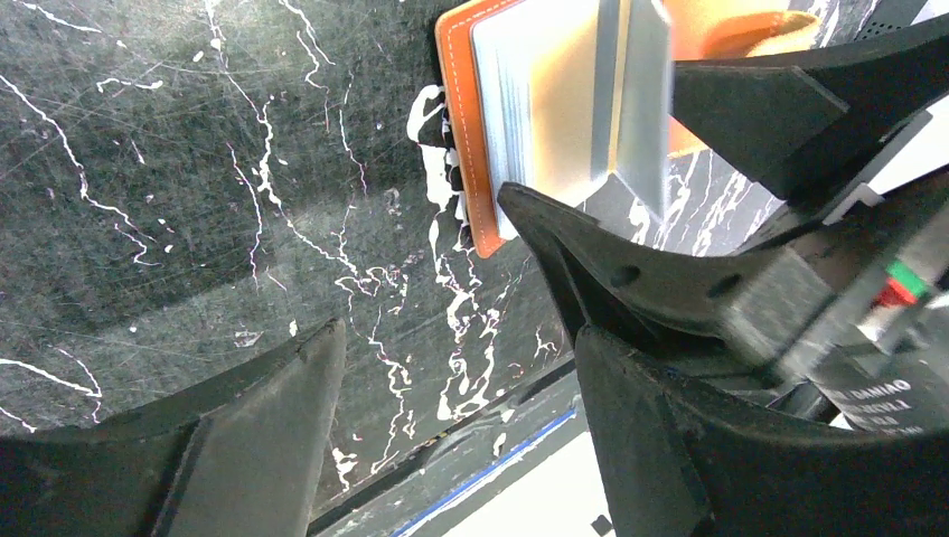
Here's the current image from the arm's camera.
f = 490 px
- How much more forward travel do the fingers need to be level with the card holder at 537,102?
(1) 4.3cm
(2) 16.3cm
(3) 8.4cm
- (3)
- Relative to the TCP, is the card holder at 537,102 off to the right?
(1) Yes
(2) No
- (1)
